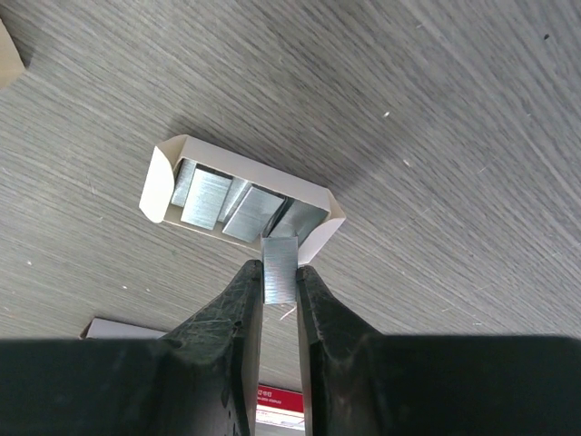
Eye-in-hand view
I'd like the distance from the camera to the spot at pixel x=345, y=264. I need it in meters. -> ~0.179 m.
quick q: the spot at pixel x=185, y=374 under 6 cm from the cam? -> Yep.
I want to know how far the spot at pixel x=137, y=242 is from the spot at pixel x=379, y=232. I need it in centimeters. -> ~10.5 cm.
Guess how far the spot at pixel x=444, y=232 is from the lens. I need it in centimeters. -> ~16.1 cm.
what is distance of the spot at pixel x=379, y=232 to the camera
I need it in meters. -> ~0.162 m.
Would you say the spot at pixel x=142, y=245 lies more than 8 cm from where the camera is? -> Yep.
